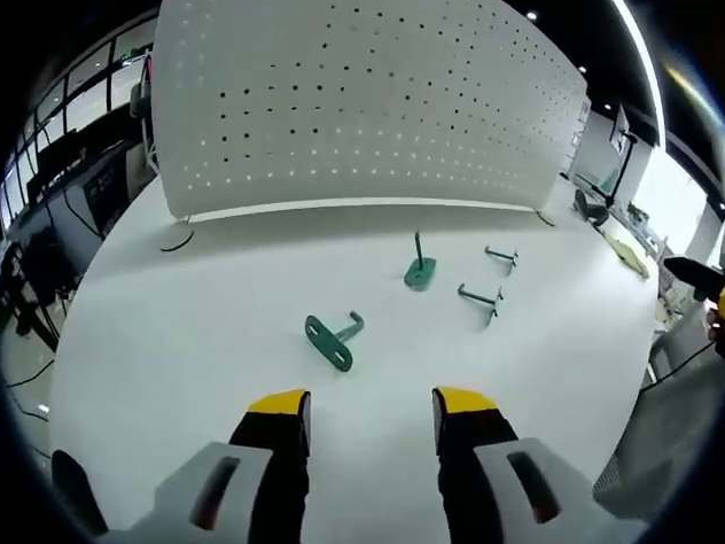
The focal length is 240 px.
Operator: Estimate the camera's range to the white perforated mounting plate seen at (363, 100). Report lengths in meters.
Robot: 0.223 meters.
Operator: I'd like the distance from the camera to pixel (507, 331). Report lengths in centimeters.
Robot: Somewhere near 19.2 centimeters.
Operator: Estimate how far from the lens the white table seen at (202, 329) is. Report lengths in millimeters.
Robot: 157 millimeters, roughly.
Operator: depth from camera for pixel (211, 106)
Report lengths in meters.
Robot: It's roughly 0.171 meters from the lens.
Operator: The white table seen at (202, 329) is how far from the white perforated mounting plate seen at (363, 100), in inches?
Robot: Estimated: 10.9 inches.
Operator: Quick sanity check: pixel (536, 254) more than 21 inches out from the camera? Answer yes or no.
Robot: no
